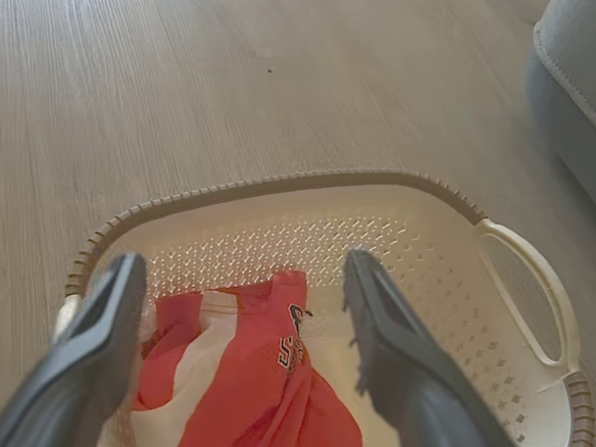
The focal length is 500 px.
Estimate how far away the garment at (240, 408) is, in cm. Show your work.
Physical size: about 14.2 cm
Opposite edges: (135, 446), (323, 379)
Size in pixels = sqrt((323 - 135)^2 + (446 - 379)^2) = 200 px
Depth = focal length * physical size / size in pixels = 500 * 14.2 / 200 = 35.5 cm
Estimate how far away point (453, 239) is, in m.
0.381
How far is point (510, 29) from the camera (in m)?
0.800
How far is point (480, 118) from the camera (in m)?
0.667
